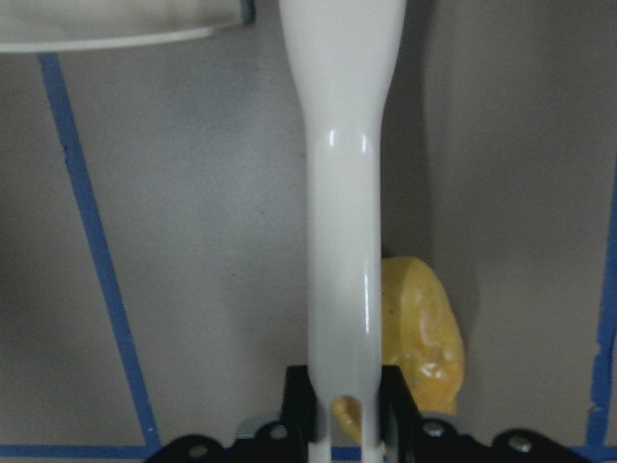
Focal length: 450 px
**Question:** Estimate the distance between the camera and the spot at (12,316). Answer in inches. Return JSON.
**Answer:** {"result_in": 9.4}

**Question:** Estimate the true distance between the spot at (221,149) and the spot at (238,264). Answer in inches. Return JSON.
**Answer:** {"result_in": 2.2}

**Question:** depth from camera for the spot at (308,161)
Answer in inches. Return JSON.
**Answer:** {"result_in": 5.7}

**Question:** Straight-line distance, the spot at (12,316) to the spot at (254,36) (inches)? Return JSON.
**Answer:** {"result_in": 7.7}

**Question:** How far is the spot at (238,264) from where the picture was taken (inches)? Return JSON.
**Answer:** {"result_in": 8.4}

